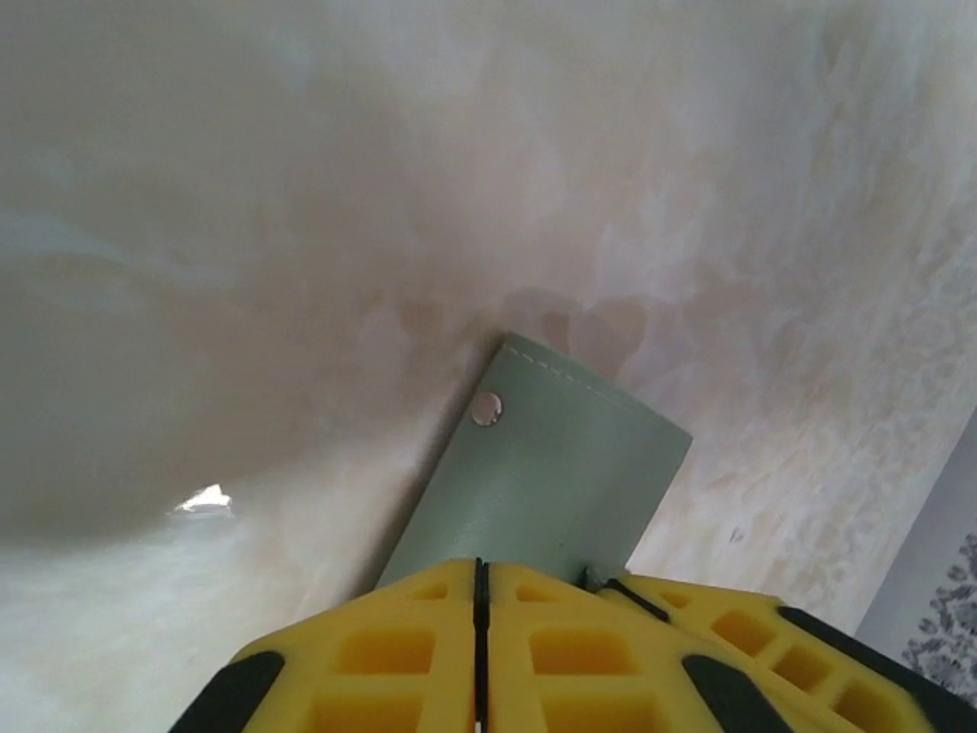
Question: What about the card holder located at <556, 466>, within 20 millimetres of the jaw tips?
Answer: no

